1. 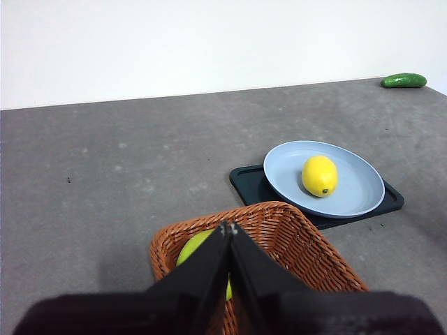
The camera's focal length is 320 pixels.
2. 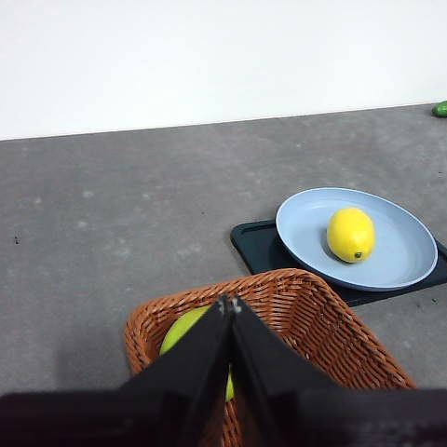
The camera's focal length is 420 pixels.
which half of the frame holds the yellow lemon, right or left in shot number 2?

right

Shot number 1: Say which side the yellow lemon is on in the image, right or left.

right

